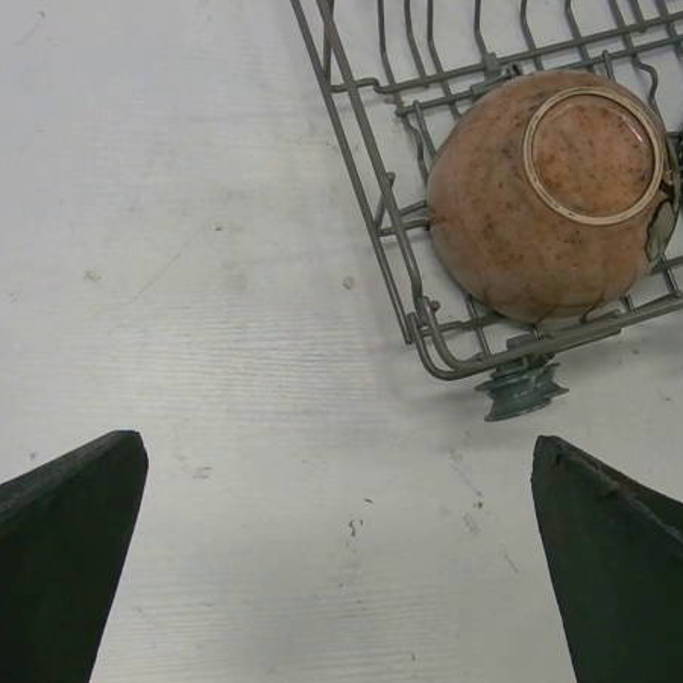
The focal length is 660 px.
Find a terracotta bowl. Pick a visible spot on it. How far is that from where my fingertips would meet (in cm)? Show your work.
Where the fingertips would meet: pixel (336, 447), depth: about 14.9 cm
Terracotta bowl: pixel (553, 204), depth: about 28.9 cm
Forward = object depth - fingertip depth = 28.9 - 14.9 = 14.0 cm
Right of the fingertips: about 9.1 cm
Down from the fingertips: about -9.1 cm
Straight-line distance = sqrt(forward^2 + right^2 + down^2) = sqrt(14.0^2 + 9.1^2 + (-9.1)^2) = 19.0 cm
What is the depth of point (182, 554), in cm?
33.6
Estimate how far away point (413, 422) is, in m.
0.353
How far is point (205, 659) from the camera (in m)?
0.330
